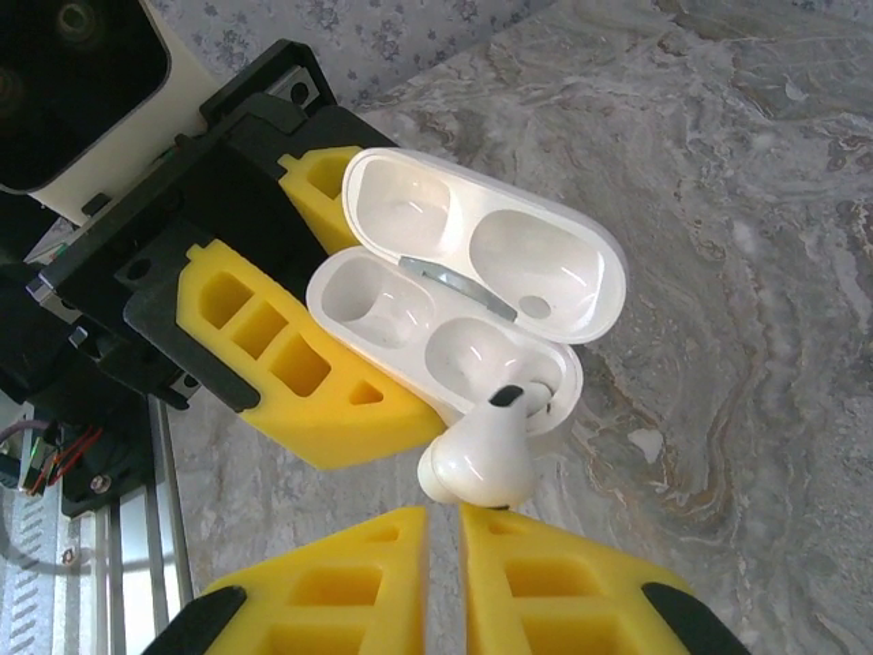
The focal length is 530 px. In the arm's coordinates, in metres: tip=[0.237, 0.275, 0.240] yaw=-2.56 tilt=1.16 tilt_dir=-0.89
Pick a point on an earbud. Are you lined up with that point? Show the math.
Earbud: pixel (478, 450)
Going straight down, the gripper lands at: (444, 529)
Offset right in the picture ≈ 0.009 m
Offset up in the picture ≈ 0.006 m
Picture right, in the arm's axes = (cos(yaw), sin(yaw)) = (cos(-2.56), sin(-2.56)) = (-0.836, -0.549)
Picture up, in the arm's axes = (-sin(yaw), cos(yaw)) = (0.549, -0.836)
Move = offset right × picture right + offset up × picture up = 0.009 × (-0.836, -0.549) + 0.006 × (0.549, -0.836) = (-0.004, -0.010) m
Goal = tip + move = (0.237, 0.275) + (-0.004, -0.010) = (0.233, 0.265) m
Distance to move = √((-0.004)² + (-0.010)²) = 0.011 m
Lined up (within 0.02 m)? 0.011 < 0.02, so yes
